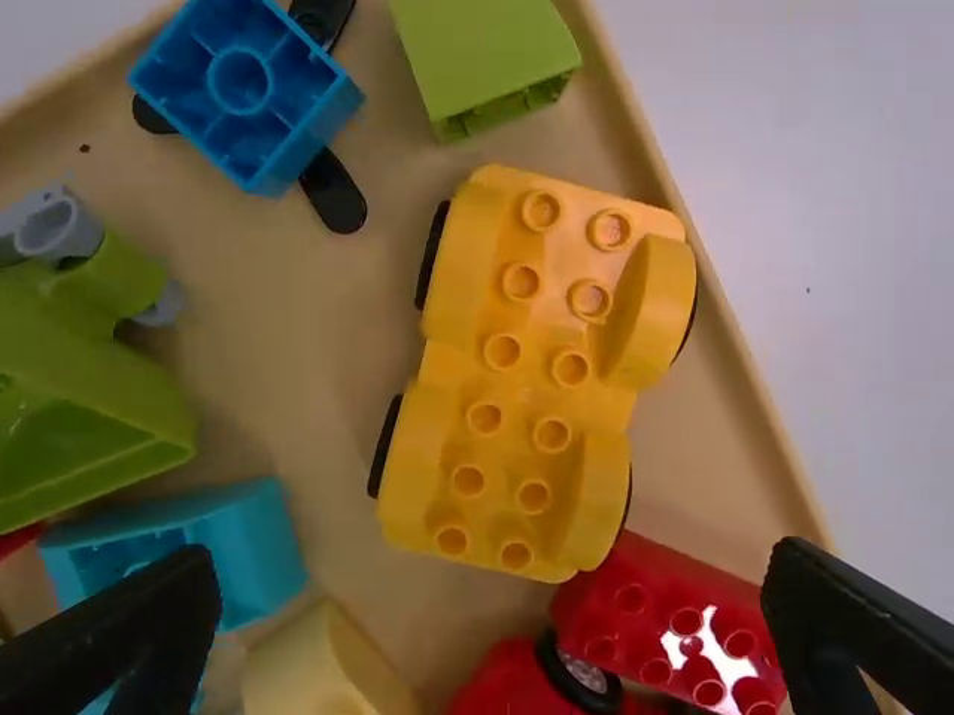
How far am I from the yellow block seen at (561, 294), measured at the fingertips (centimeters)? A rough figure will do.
about 6 cm
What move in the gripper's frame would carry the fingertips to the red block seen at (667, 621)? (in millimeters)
right by 46 mm; down by 55 mm; forward by 36 mm
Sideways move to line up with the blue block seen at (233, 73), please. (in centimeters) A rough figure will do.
left by 5 cm
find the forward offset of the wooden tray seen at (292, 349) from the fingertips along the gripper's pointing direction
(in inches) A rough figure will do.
about 3 in
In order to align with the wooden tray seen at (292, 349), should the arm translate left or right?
left
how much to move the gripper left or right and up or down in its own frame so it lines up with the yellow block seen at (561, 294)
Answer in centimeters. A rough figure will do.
right by 2 cm; up by 3 cm
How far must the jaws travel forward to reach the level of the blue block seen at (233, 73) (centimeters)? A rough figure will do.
about 6 cm
